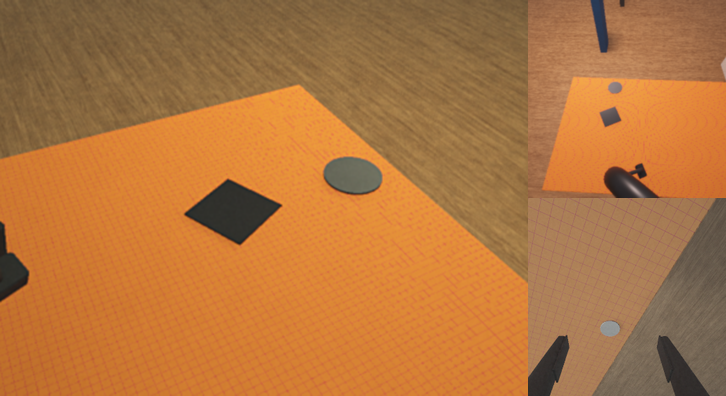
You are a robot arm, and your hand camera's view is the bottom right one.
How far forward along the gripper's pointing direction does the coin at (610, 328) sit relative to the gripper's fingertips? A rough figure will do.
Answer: Roughly 6 cm
